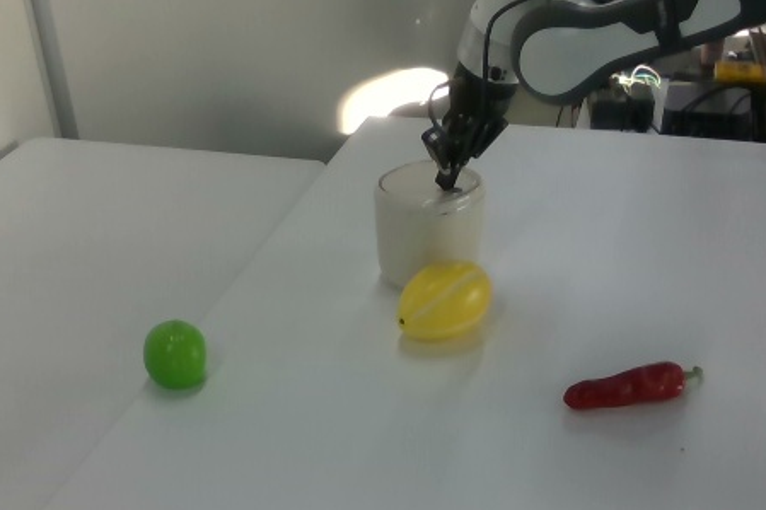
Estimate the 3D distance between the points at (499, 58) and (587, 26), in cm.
16.3
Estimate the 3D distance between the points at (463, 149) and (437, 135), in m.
0.046
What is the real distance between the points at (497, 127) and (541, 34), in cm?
27.7
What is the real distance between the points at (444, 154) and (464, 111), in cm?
6.3
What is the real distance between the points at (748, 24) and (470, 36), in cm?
31.4
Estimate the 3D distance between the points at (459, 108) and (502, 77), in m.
0.069
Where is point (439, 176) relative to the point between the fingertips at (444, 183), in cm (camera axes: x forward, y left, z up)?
-1.7, 0.9, 0.5
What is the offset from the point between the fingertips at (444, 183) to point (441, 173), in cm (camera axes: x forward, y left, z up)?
-2.3, 0.7, 0.8
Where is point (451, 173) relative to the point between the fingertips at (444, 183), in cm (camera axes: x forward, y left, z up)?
-2.7, -0.5, 0.7
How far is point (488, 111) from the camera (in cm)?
120.3
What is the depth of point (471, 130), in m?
1.238
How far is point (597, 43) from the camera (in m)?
0.990
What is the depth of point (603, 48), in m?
0.991
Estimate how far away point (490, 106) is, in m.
1.197
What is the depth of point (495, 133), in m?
1.294
